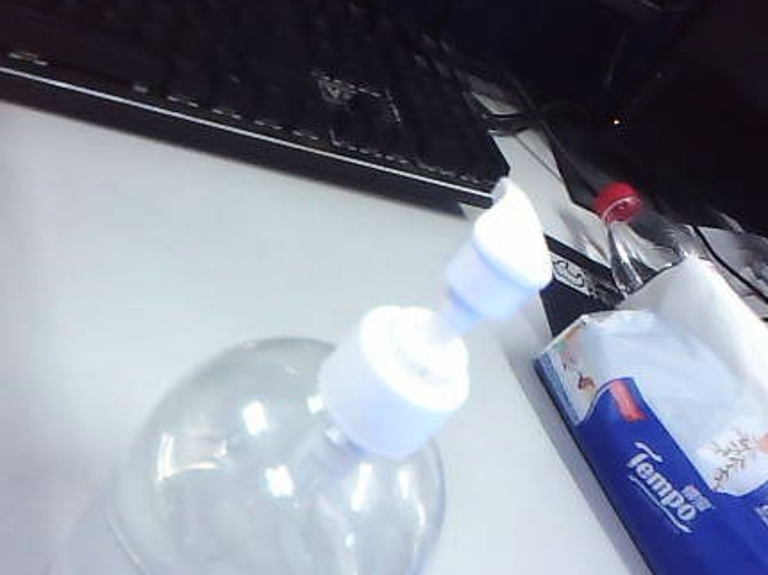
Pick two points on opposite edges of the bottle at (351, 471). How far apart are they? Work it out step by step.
True size ≈ 7.4 cm
Edges: (199, 369), (439, 531)
Size in pixels = √((439 − 199)² + (531 − 369)²) = 290 px
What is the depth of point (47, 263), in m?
0.31
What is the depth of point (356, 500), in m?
0.19
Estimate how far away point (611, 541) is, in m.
0.40
